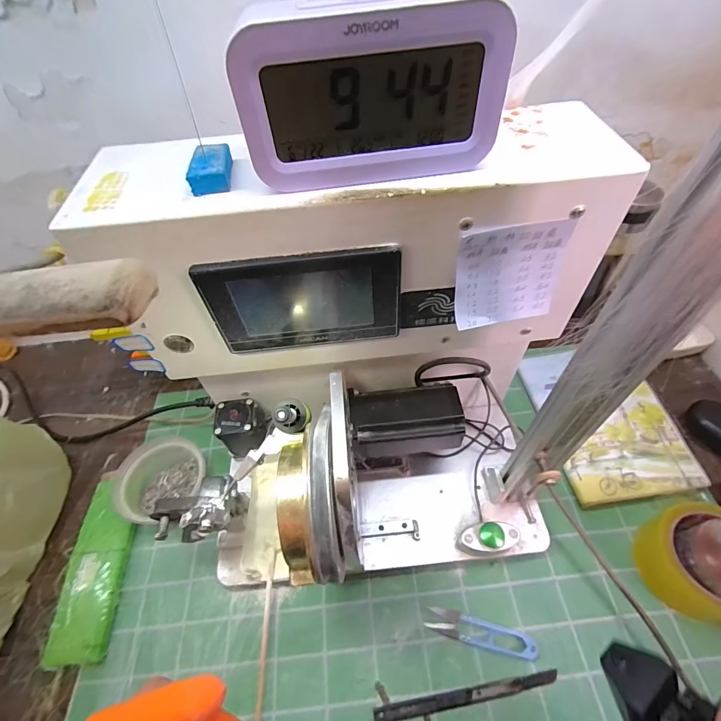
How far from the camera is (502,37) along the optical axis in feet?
0.593

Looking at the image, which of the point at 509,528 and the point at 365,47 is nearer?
the point at 365,47

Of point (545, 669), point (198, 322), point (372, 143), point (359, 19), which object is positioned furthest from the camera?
point (545, 669)

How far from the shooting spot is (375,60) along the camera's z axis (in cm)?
18.4

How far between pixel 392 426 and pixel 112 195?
289mm

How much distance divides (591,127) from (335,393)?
0.823 ft

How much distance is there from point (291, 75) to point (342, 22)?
0.105 ft

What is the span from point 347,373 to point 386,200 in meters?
0.211

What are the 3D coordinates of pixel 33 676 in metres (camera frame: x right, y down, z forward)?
(-0.318, 0.307, 0.371)

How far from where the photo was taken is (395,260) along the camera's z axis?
0.827 ft

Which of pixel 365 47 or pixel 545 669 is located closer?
pixel 365 47

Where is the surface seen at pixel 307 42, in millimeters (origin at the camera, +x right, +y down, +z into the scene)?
(-24, -144, 174)

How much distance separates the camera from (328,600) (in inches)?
15.67

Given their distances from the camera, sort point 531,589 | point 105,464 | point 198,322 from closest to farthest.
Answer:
point 198,322 < point 531,589 < point 105,464

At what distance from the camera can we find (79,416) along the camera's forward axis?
55.7cm

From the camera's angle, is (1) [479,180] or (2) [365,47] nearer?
(2) [365,47]

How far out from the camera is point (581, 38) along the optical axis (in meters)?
0.400

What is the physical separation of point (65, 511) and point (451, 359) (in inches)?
19.28

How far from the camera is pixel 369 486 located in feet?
1.440

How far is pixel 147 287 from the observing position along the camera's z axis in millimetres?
128

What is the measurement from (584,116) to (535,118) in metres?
0.032

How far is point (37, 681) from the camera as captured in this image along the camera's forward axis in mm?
371

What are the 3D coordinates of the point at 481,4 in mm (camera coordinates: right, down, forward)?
(54, -160, 172)
